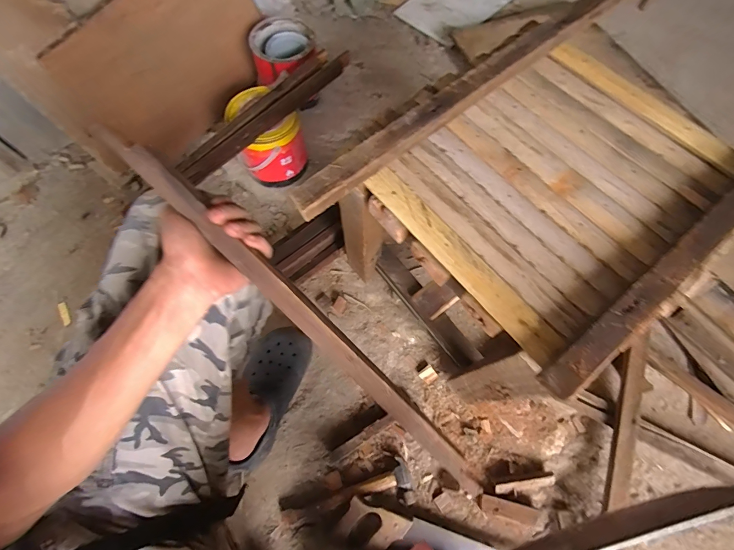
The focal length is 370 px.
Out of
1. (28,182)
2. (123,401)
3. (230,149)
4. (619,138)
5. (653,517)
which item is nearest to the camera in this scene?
(653,517)

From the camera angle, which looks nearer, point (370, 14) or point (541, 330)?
point (541, 330)

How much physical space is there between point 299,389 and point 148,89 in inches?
29.62

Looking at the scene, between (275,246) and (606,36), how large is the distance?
1136mm

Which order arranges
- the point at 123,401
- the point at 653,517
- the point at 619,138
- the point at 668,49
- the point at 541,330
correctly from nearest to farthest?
the point at 653,517 < the point at 123,401 < the point at 541,330 < the point at 619,138 < the point at 668,49

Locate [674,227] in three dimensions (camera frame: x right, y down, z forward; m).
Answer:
(0.338, -0.052, 0.411)

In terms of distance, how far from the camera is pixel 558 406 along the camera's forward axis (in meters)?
0.730

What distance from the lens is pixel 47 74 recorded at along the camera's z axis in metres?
0.709

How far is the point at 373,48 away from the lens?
106.5 centimetres

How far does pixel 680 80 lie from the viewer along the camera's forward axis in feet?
3.519

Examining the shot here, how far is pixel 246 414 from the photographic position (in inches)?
25.39

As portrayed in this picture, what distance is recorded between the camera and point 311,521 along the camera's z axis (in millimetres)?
683

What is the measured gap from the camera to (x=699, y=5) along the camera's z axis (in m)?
1.136

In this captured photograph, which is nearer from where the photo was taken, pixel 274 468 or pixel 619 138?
pixel 619 138

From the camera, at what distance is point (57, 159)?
92.7cm

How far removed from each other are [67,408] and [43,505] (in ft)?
0.284

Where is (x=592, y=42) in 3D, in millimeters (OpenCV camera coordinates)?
(636, -654, 1052)

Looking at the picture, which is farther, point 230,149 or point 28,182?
point 28,182

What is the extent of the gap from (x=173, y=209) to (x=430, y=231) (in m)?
0.262

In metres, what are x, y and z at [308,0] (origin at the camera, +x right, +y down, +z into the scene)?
(-0.182, -0.852, 1.159)

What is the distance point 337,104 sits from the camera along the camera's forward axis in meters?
1.000

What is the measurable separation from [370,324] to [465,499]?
37.5 cm

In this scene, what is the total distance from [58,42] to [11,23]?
65mm
